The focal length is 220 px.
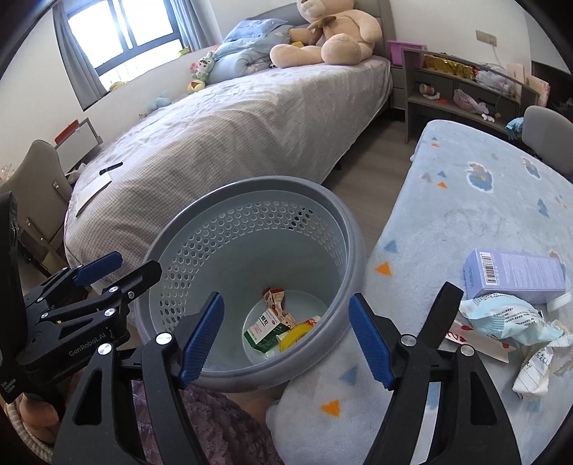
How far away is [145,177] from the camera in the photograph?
0.37 metres

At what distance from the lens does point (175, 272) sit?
286 millimetres

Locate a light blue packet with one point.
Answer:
(509, 318)

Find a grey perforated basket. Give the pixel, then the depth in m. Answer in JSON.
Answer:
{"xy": [351, 229], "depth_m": 0.197}

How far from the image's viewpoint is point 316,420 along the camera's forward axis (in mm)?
125

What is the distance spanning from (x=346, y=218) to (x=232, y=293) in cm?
28.1

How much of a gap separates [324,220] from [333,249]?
3.9 centimetres

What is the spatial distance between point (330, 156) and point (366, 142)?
508 mm

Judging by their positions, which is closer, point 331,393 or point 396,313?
point 331,393

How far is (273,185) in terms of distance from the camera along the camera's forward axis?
293 millimetres

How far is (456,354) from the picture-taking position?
0.06 meters

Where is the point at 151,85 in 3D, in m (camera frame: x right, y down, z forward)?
(-1.120, -1.275, 1.218)

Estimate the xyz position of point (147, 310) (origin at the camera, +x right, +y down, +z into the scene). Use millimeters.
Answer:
(-158, 80, 203)

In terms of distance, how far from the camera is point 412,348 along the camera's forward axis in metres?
0.06

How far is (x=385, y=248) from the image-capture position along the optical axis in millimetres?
211

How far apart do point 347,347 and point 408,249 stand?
0.12 m

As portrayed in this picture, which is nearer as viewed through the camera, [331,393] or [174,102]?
[331,393]

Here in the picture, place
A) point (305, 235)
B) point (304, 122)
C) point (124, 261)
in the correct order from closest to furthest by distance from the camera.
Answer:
point (305, 235), point (124, 261), point (304, 122)

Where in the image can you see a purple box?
(512, 274)

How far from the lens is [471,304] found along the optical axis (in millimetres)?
130
